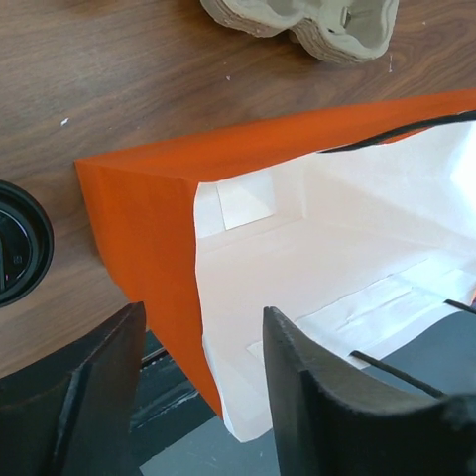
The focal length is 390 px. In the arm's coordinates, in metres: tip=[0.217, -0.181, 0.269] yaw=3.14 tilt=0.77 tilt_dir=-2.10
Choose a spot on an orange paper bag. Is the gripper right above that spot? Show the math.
Orange paper bag: at (148, 228)
Spot straight below the gripper: (178, 285)
Error right in the image: about -0.004 m
Error up in the image: about 0.021 m
Image right, in the arm's axes = (cos(yaw), sin(yaw)) = (cos(3.14), sin(3.14)) = (-1.000, 0.002)
Image up, in the arm's axes = (-sin(yaw), cos(yaw)) = (-0.002, -1.000)
Move = error right * image right + error up * image up = -0.004 * (-1.000, 0.002) + 0.021 * (-0.002, -1.000) = (0.004, -0.021) m
Goal = tip + move = (0.217, -0.181) + (0.004, -0.021) = (0.221, -0.202) m
Distance to move = sqrt(0.004^2 + (-0.021)^2) = 0.021 m
Lined up (within 0.02 m)? 0.021 >= 0.02, so no
